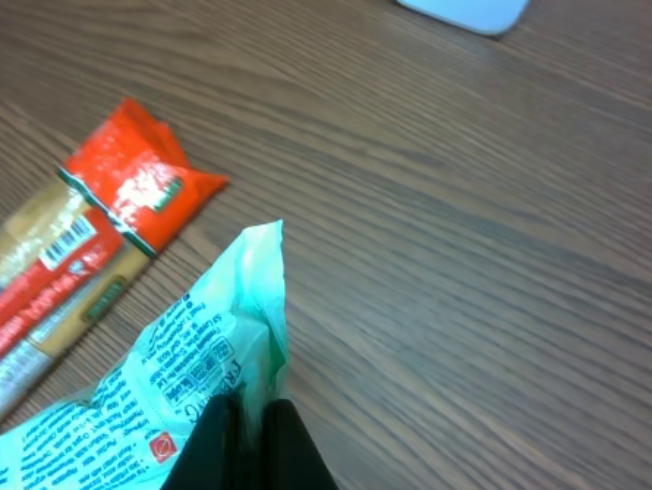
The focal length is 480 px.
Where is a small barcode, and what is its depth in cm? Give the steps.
Location: (81, 231)
Edge pixels: (45, 265), (88, 223)
Size in the image = sqrt((88 - 45)**2 + (265 - 223)**2) = 60 px
Actual size ~ 3.2 cm
Depth = focal length * actual size / size in the image = 480 * 3.2 / 60 = 25.6 cm
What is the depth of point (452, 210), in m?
0.289
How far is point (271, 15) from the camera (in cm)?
34.2
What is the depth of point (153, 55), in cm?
34.2
